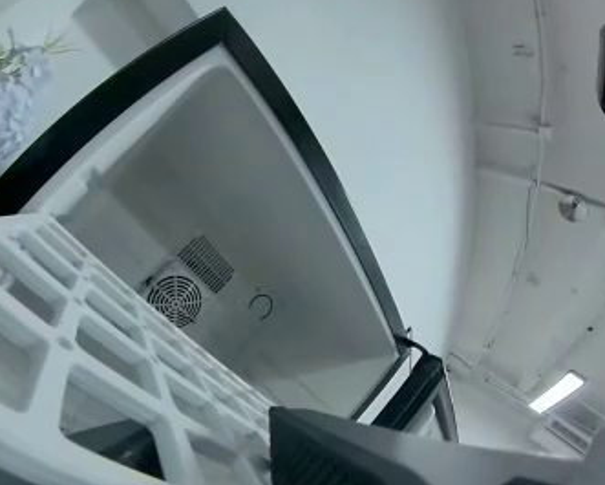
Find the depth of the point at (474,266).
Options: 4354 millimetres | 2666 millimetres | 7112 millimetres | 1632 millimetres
2666 millimetres

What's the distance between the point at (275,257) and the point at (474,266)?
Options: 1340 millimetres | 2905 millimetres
2905 millimetres

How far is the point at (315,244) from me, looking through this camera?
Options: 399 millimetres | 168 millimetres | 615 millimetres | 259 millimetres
259 millimetres

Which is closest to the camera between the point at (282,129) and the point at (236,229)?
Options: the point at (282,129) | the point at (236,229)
the point at (282,129)

